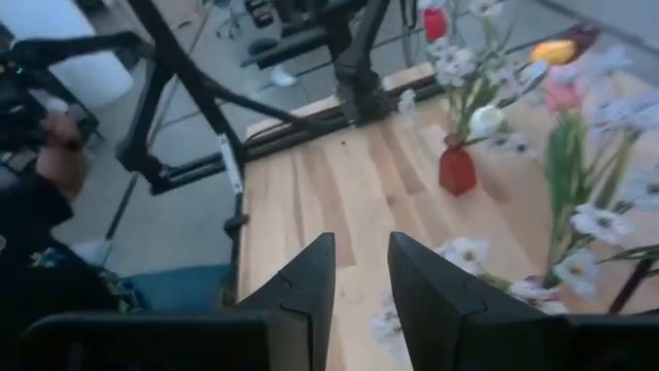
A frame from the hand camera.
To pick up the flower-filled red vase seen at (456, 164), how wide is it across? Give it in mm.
approximately 59 mm
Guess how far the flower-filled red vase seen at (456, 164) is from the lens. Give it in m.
approximately 0.595 m
